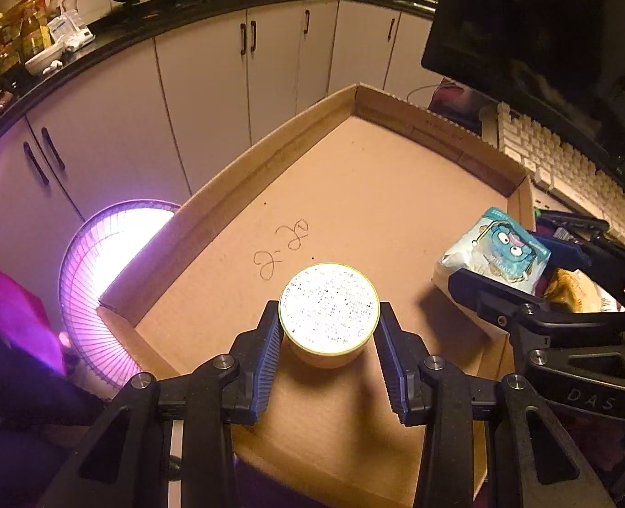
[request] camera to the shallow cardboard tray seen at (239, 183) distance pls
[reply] 17.7 centimetres from the camera.
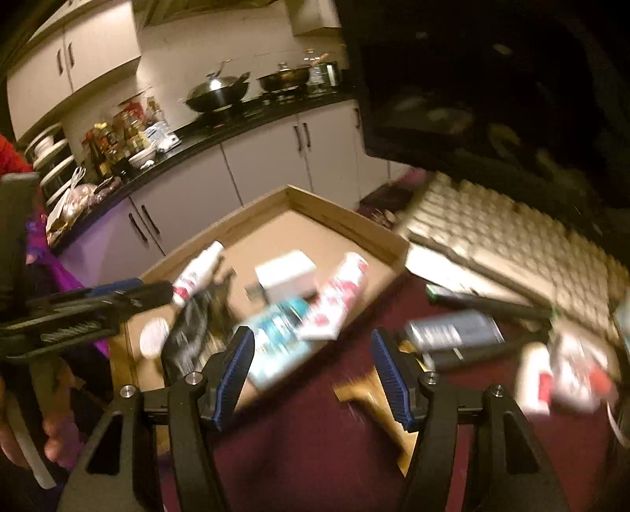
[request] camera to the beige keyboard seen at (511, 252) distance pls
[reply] 18.7 centimetres from the camera.
